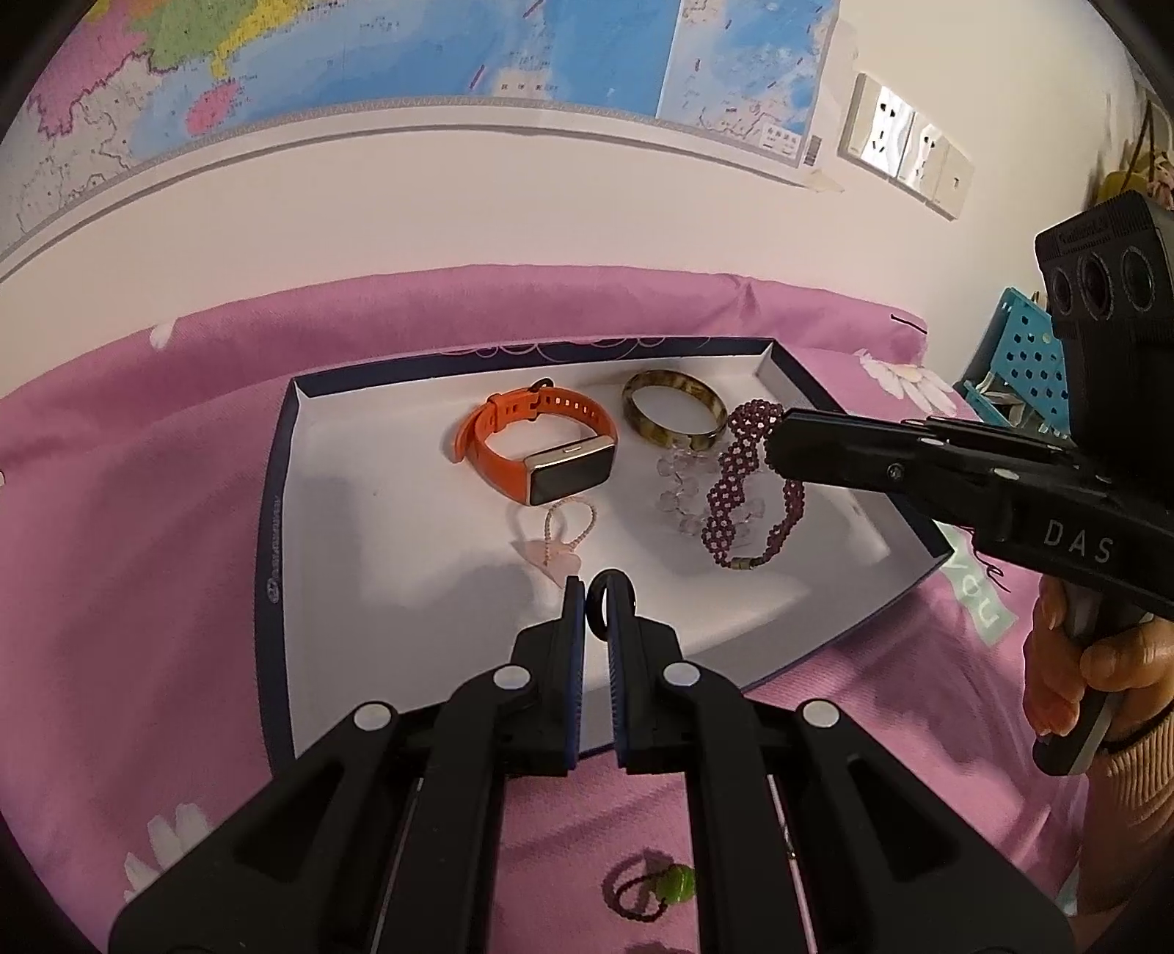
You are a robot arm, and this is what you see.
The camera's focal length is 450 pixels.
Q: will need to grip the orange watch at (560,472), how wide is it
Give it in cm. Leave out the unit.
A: 6.5
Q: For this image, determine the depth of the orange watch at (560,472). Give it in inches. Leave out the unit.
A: 7.3
